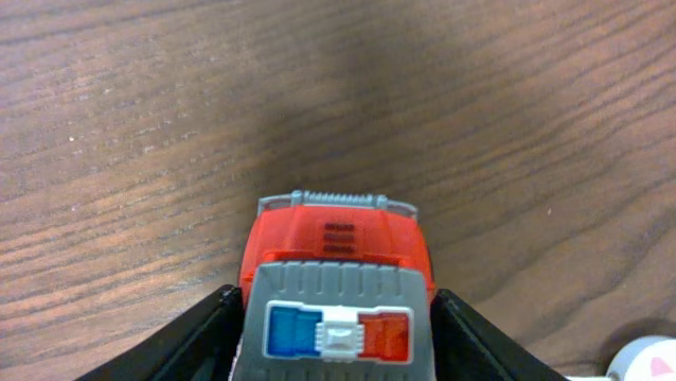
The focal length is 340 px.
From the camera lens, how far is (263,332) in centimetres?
7.5

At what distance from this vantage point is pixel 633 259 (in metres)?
0.15

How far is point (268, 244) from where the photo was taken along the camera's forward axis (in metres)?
0.09

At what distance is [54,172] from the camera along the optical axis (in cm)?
14.6

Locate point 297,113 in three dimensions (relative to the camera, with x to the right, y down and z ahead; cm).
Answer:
(-1.8, -3.4, 15.3)

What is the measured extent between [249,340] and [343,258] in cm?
2.9

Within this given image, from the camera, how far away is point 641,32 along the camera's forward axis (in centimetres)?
16.3

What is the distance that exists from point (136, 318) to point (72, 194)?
0.196 feet

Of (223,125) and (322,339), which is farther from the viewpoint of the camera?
(223,125)

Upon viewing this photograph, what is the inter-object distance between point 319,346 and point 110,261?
0.11 metres

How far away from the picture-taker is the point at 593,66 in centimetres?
16.0

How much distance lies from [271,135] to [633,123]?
16.4 cm

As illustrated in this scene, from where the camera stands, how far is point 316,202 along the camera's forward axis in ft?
0.32

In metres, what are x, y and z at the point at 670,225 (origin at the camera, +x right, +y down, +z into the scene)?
(0.145, 0.015, 0.150)

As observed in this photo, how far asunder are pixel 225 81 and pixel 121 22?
0.188ft

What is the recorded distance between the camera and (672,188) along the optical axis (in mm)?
153

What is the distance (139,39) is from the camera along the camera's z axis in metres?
0.16

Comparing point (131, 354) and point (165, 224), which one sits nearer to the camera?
point (131, 354)

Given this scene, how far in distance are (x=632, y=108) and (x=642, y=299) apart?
85 mm

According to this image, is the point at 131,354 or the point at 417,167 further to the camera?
the point at 417,167

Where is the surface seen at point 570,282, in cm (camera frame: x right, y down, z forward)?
(9.8, 3.9, 14.5)
